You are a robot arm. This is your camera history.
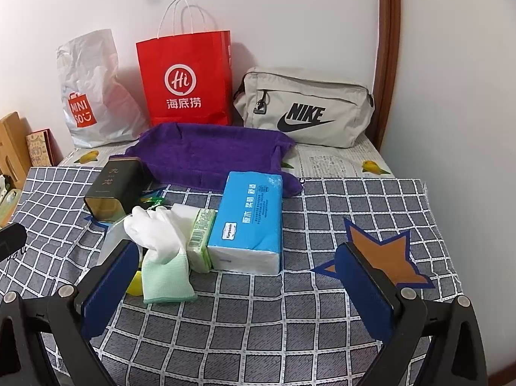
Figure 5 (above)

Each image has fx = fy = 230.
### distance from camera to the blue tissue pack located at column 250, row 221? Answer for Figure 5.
About 293 millimeters

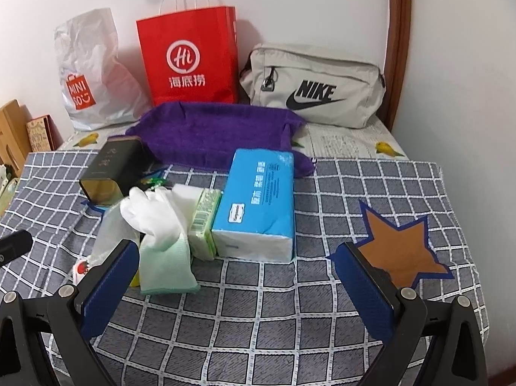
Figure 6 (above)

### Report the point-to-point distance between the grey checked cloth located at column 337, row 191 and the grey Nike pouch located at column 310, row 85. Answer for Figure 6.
About 268 millimeters

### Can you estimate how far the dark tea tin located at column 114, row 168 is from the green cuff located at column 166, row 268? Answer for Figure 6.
About 189 millimeters

